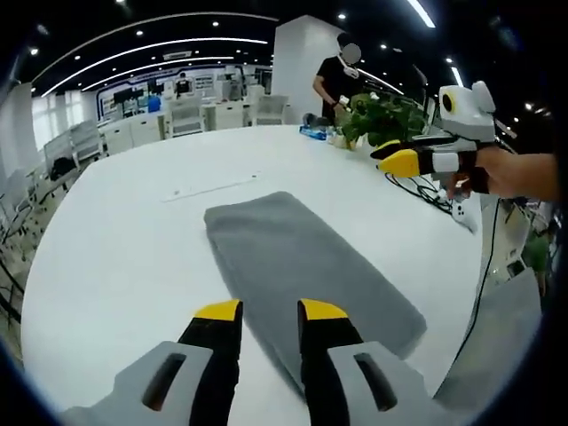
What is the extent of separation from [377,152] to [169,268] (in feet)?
1.112

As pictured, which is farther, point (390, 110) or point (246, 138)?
point (246, 138)

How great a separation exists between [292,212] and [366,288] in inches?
7.22

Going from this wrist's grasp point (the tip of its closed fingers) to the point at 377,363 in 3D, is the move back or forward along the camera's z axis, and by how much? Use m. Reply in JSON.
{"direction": "back", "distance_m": 0.077}

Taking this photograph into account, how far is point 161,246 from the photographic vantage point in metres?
0.272

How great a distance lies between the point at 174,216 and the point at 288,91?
330.9 centimetres

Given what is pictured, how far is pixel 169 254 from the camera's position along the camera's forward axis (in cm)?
26.3

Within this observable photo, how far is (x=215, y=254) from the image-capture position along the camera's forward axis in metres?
0.276

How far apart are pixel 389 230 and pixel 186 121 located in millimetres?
2560

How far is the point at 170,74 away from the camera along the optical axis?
3647mm

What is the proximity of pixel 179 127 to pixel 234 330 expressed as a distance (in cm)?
263.2

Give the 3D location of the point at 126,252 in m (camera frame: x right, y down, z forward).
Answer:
(-0.265, 0.062, 0.247)

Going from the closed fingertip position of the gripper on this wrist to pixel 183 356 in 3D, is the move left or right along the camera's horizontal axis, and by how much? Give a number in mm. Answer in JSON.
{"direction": "left", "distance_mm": 33}

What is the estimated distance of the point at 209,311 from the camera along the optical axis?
3.30 inches

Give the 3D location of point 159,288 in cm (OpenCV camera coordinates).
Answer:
(-16.6, 10.0, 21.2)

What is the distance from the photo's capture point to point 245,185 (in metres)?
0.446

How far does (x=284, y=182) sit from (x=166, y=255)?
324 millimetres

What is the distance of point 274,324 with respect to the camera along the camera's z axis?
7.82 inches

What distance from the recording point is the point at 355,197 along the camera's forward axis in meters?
0.450

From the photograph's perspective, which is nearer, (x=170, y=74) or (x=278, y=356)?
(x=278, y=356)

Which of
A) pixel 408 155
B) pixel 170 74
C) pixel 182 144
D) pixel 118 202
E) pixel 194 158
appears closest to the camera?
pixel 408 155

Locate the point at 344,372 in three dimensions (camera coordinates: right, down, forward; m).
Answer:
(0.024, 0.055, 0.046)

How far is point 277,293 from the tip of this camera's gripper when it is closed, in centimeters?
11.6

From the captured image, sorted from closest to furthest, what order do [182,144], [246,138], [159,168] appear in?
[159,168], [182,144], [246,138]

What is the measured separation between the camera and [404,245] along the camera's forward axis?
32.2cm

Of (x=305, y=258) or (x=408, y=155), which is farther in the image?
(x=305, y=258)

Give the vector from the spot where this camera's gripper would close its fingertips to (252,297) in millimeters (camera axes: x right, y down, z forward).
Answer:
(-30, 53, 101)
